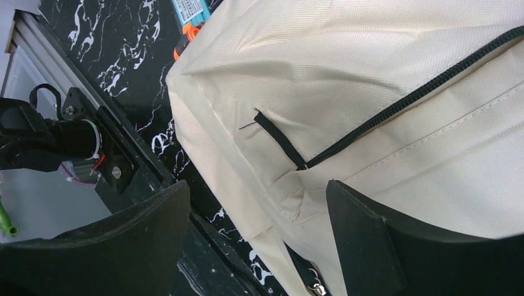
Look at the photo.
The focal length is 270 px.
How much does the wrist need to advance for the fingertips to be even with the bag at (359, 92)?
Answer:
Approximately 0.029 m.
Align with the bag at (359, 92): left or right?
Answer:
For the bag at (359, 92), it's right.
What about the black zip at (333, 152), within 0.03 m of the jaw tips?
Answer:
No
